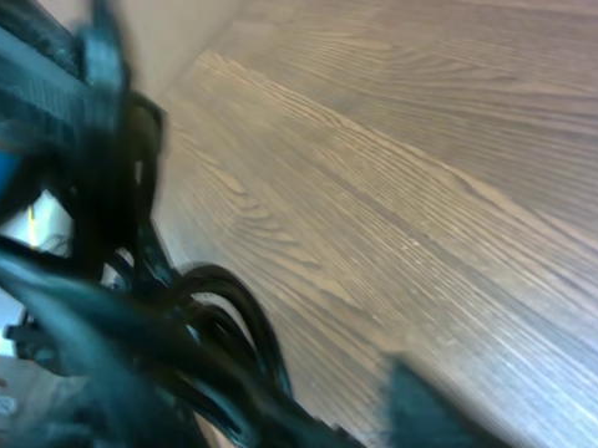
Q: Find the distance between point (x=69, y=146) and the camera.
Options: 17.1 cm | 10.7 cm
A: 10.7 cm
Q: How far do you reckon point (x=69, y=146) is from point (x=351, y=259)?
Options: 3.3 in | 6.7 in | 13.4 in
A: 13.4 in
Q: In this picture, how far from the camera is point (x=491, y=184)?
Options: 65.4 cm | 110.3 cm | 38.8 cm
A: 38.8 cm
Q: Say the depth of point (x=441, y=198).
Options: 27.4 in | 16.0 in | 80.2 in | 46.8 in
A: 16.0 in
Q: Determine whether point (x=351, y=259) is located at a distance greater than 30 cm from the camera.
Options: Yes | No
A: Yes
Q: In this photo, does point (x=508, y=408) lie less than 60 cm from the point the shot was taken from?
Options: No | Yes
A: Yes
